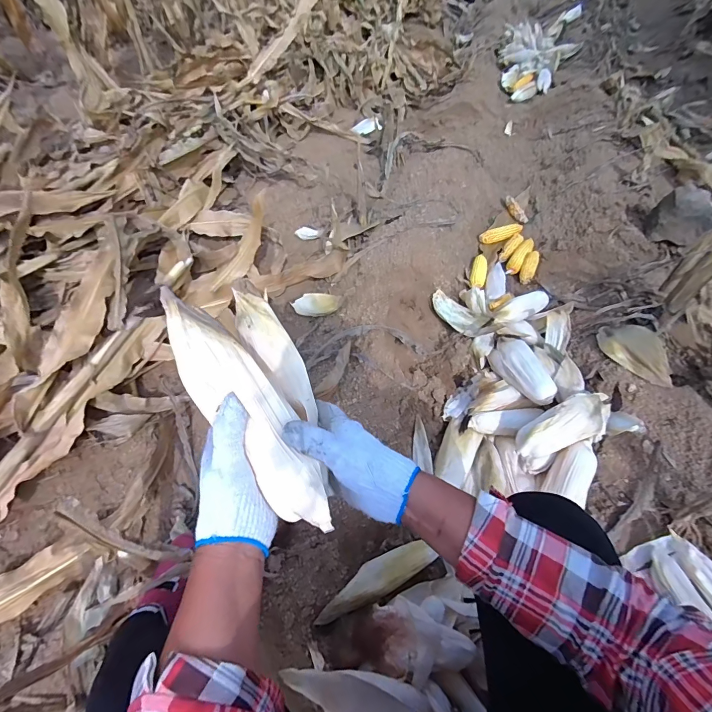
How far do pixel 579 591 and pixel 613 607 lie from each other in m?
0.023

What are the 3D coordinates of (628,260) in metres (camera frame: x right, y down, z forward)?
(0.854, -0.300, 1.171)

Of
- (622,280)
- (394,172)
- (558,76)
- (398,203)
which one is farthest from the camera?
(558,76)

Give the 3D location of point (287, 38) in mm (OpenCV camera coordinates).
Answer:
(-304, -1408, 1659)

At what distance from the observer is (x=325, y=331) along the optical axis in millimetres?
1043

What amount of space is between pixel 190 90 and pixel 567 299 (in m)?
1.690

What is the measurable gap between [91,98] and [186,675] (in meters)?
2.032

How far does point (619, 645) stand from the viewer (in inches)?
10.58

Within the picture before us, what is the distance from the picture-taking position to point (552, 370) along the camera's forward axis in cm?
88.6

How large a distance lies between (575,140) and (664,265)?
0.831m

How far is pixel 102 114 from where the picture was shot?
1422mm

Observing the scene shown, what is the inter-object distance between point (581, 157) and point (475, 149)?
428mm

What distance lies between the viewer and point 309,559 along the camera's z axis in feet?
2.124

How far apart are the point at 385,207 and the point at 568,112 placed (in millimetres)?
1152

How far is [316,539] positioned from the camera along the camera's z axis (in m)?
0.674

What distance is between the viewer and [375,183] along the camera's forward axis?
1548 millimetres

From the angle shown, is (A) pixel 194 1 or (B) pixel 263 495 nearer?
(B) pixel 263 495

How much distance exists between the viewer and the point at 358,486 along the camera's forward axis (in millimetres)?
336

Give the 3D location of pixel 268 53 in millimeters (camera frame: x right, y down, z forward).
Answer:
(-388, -1345, 1665)

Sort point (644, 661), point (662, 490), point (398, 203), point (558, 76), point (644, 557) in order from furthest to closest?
point (558, 76), point (398, 203), point (662, 490), point (644, 557), point (644, 661)

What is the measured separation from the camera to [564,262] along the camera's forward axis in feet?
4.023

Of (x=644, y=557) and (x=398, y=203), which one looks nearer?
(x=644, y=557)

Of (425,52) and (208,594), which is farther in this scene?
(425,52)
